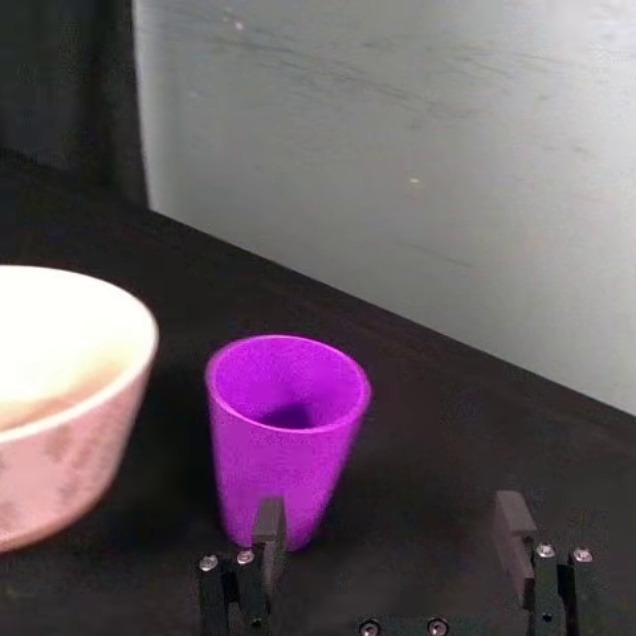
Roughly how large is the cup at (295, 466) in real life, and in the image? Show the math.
True size ≈ 9.9 cm
Edge pixels: (283, 336), (303, 546)
Size in the image = √((303 − 283)² + (546 − 336)²) = 211 px
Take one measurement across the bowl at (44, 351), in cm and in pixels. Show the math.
True size ≈ 12.8 cm
Edge pixels: (44, 268), (44, 537)
Size in the image = 537 − 268 = 269 px
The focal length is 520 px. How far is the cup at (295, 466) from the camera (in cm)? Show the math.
Distance = focal length × true size ÷ size in the image = 520 × 9.9 ÷ 211 = 24.4 cm
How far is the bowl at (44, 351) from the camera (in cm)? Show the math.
Distance = focal length × true size ÷ size in the image = 520 × 12.8 ÷ 269 = 24.7 cm
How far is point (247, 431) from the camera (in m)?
0.187
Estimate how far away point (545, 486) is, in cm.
30.8
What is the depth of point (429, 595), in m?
0.238
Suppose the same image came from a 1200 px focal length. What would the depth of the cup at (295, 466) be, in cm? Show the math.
Distance = focal length × true size ÷ size in the image = 1200 × 9.9 ÷ 211 = 56.3 cm
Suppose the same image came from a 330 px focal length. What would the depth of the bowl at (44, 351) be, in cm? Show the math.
Distance = focal length × true size ÷ size in the image = 330 × 12.8 ÷ 269 = 15.7 cm
